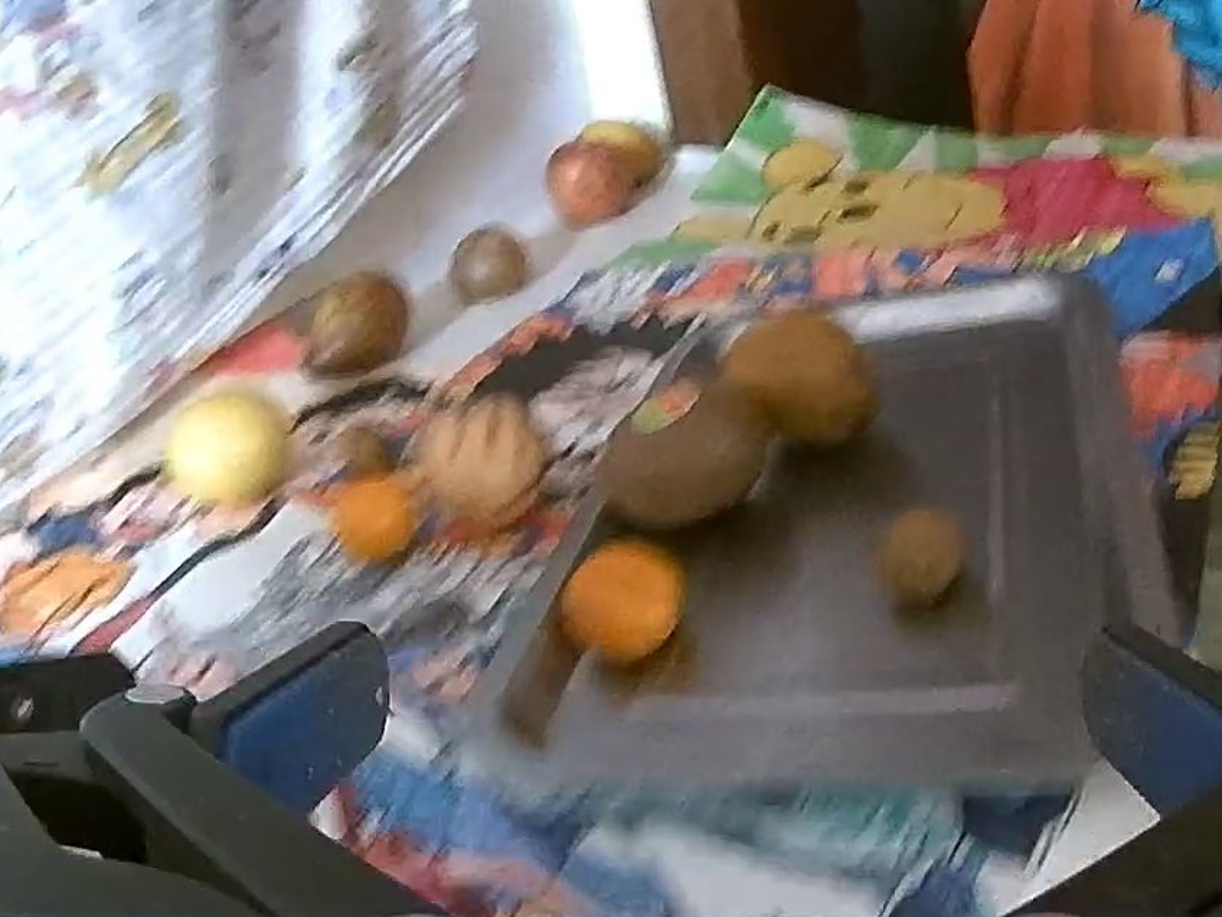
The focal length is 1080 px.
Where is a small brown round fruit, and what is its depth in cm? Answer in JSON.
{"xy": [918, 560], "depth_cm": 32.3}
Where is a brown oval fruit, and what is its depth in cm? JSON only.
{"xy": [797, 364], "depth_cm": 40.2}
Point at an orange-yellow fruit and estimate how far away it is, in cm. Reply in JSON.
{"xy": [621, 599], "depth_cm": 32.5}
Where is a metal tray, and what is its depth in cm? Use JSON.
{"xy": [790, 676], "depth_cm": 31.2}
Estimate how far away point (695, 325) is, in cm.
56.9
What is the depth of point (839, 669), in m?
0.310
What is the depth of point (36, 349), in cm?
44.2
